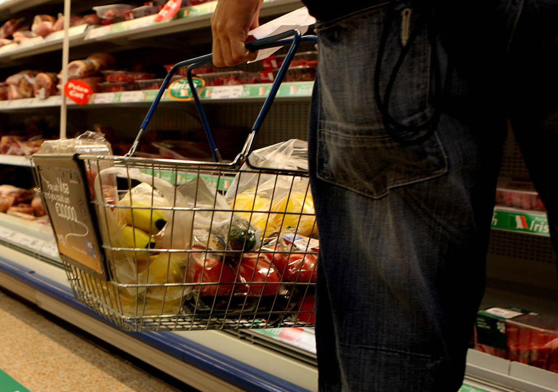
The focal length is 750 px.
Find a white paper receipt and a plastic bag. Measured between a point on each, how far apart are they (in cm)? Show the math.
White paper receipt: at (281, 27), depth ~ 103.8 cm
Plastic bag: at (276, 190), depth ~ 124.9 cm
Difference in the image plane ~ 22.6 cm
Depth difference = 124.9 - 103.8 = 21.1 cm
Total distance = sqrt(difference in the image plane**2 + depth difference**2) = sqrt(22.6**2 + 21.1**2) = 30.9 cm
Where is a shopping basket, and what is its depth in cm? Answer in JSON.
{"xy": [186, 231], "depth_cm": 102.7}
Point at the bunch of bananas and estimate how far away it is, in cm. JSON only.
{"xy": [140, 229], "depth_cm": 104.5}
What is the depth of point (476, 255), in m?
0.79
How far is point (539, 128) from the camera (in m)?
0.76
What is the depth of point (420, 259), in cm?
77.7
